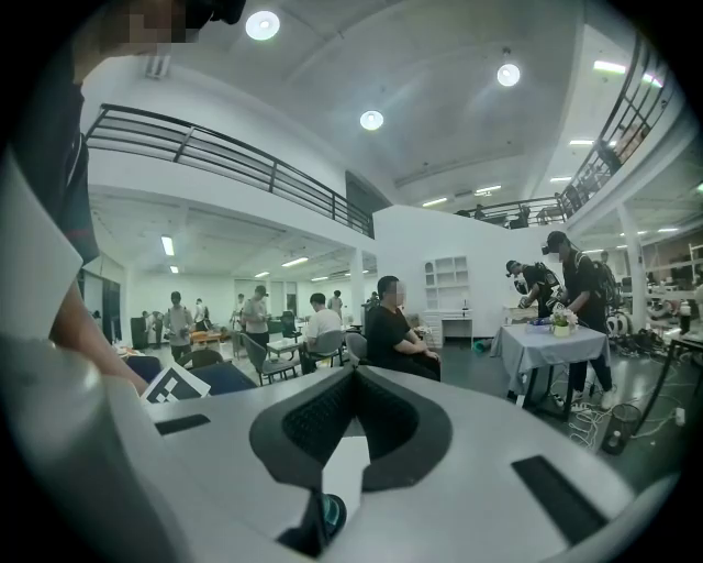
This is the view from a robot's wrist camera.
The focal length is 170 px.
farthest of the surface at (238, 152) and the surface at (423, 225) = The surface at (423, 225)
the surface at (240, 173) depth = 2.34m
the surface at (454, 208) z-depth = 7.87m
